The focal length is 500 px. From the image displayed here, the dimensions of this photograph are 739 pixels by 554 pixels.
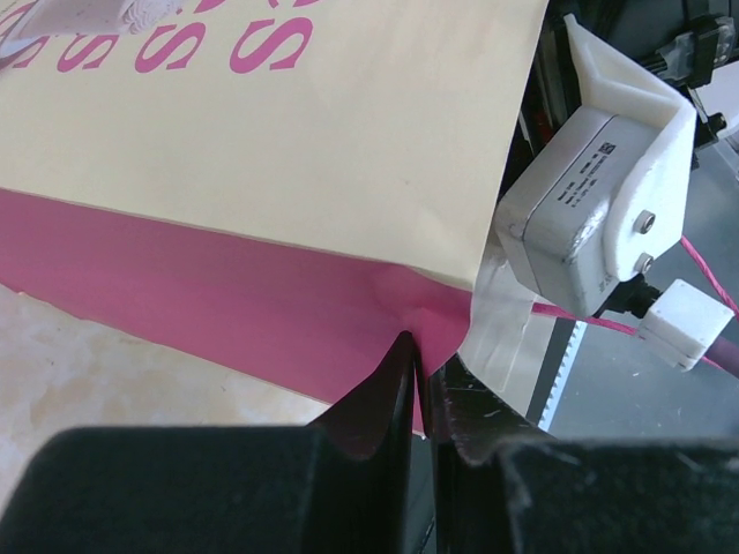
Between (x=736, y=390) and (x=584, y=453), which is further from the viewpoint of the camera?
(x=736, y=390)

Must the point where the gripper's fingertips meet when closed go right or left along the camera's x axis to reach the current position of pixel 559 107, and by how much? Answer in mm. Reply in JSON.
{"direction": "right", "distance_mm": 43}

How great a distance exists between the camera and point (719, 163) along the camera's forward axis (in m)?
0.650

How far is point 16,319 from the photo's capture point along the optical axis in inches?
11.10

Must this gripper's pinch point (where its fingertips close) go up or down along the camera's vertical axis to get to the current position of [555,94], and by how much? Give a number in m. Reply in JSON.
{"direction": "up", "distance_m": 0.076}

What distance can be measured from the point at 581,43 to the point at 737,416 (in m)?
0.587

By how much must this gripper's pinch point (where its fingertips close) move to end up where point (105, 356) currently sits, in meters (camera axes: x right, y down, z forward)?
(-0.163, 0.025, 0.147)

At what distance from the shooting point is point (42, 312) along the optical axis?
0.286 metres

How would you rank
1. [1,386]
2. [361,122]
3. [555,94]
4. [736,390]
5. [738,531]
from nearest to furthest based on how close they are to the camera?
[738,531]
[361,122]
[555,94]
[1,386]
[736,390]

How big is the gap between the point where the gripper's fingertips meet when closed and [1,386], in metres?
0.241

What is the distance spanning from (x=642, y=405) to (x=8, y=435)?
0.499 meters

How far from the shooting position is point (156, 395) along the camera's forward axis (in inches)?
11.88

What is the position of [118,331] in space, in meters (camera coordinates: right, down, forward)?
(-0.142, 0.031, 0.300)

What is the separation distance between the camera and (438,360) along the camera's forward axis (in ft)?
0.380

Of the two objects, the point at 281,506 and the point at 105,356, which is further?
the point at 105,356

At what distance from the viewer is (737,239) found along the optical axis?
0.624 m

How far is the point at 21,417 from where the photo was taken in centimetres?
27.4

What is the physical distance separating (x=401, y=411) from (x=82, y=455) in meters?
0.058

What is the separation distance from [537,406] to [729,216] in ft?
1.479

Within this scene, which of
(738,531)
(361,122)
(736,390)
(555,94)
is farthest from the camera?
(736,390)

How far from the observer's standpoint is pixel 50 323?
0.287 meters

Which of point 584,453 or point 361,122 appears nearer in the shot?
point 584,453

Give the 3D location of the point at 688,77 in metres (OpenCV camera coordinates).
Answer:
(0.115, -0.072, 0.168)

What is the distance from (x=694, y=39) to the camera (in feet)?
0.504

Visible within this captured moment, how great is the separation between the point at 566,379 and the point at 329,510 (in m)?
0.451

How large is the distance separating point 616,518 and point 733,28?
7.64 inches

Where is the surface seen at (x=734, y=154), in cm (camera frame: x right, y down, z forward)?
(53.7, -18.1, 67.5)
